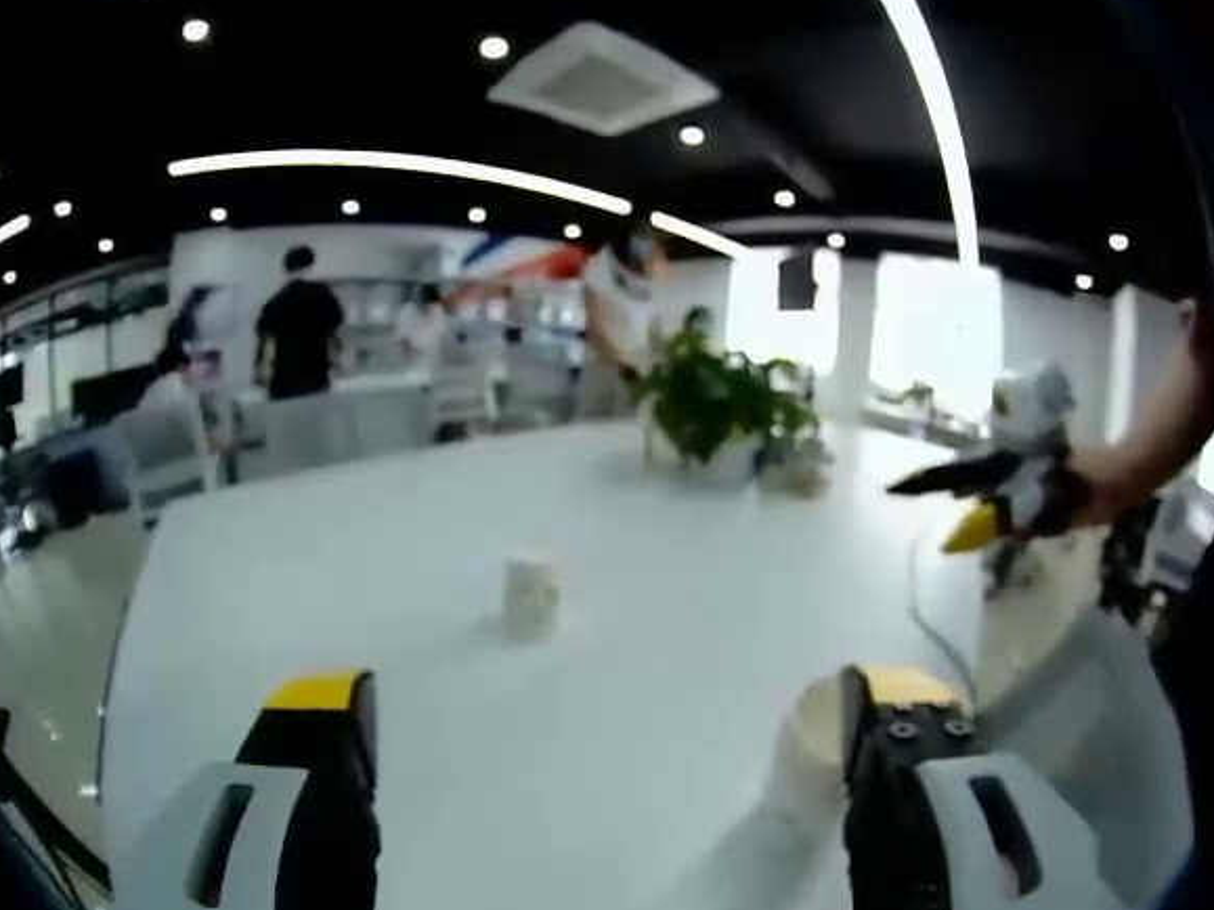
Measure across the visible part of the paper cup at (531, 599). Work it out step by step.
Actual size ≈ 5.3 cm
Opposite edges: (504, 599), (558, 599)
Size in pixels = 558 − 504 = 54 px
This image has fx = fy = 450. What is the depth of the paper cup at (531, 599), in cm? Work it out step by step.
Depth = focal length × actual size / size in pixels = 450 × 5.3 / 54 = 44.2 cm
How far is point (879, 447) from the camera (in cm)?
141.2
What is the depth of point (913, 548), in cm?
62.1
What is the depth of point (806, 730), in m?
0.187
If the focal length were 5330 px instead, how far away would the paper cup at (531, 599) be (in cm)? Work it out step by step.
Depth = focal length × actual size / size in pixels = 5330 × 5.3 / 54 = 523.1 cm
